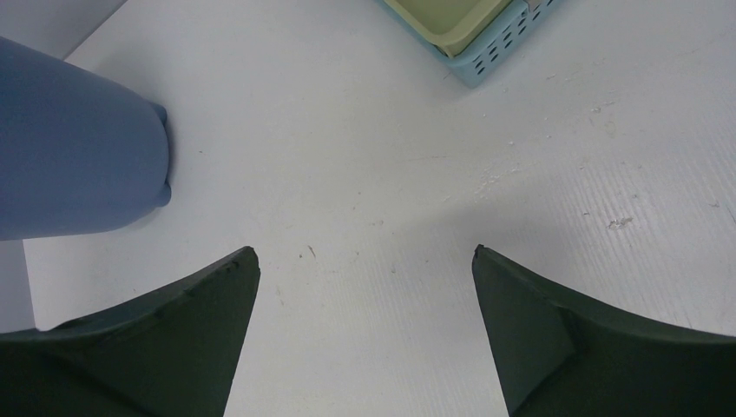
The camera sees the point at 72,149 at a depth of 15 inches.
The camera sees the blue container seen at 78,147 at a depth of 15 inches.
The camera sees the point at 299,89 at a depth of 17 inches.
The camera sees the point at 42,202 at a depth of 15 inches.
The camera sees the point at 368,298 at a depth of 16 inches.
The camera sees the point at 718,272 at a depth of 11 inches.
